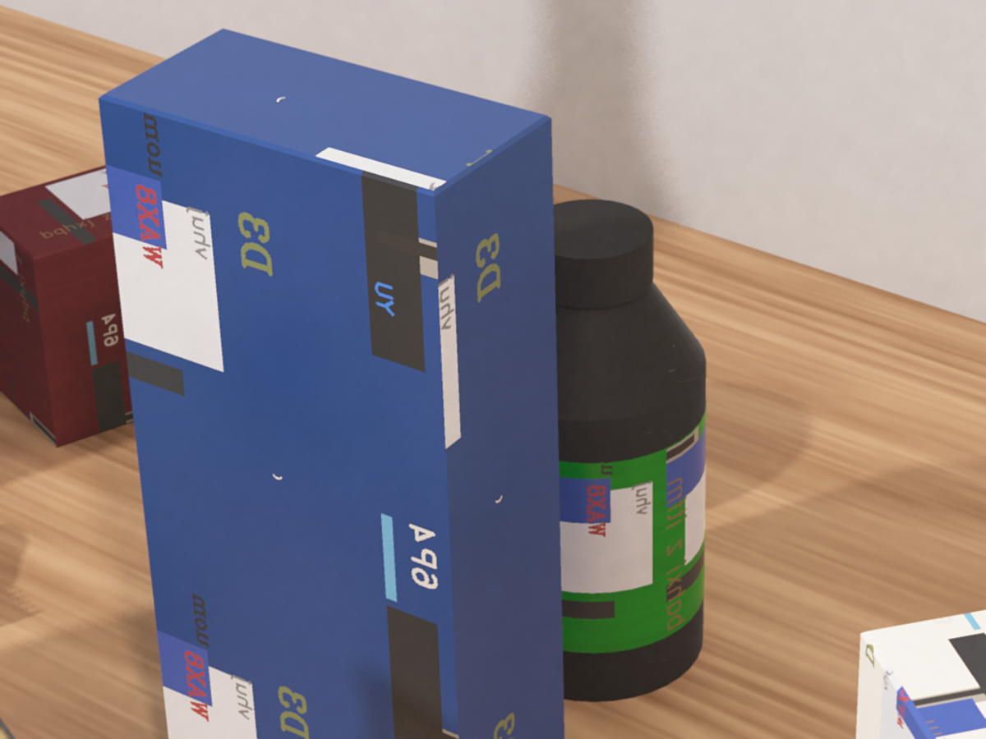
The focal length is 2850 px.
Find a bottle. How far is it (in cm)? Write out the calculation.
Pixel: (625, 460)
Endpoints: (627, 204), (638, 695)
Span in the image = √((638 − 627)² + (695 − 204)²) = 491 px
Real span ≈ 12.3 cm
Depth = focal length × real span / span in the image = 2850 × 12.3 / 491 = 71.4 cm
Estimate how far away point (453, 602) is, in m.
0.58
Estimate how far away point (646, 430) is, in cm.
66.5
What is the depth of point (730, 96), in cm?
88.2
